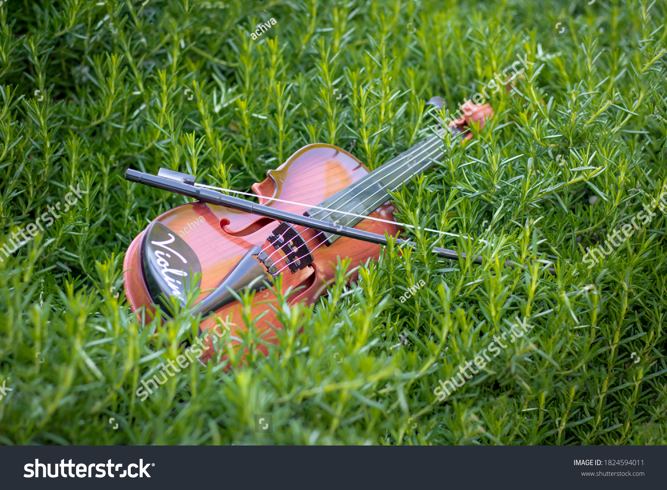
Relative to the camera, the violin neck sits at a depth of 0.662 metres.
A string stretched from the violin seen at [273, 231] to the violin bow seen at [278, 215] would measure 0.021 metres.
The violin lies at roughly 0.623 metres from the camera.
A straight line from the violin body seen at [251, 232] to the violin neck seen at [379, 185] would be 0.134 metres long.
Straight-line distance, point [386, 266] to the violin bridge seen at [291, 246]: 0.088 metres.
